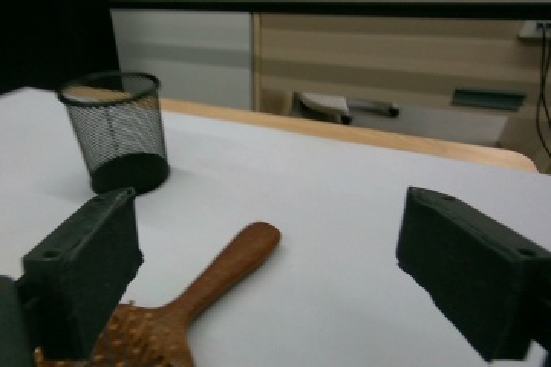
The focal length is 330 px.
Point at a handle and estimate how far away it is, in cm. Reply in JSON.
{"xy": [250, 248], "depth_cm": 23.7}
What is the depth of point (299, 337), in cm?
19.7
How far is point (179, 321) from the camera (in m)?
0.192
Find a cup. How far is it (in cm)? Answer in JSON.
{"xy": [126, 168], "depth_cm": 30.6}
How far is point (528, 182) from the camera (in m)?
0.325
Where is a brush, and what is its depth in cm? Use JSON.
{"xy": [141, 340], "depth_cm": 17.5}
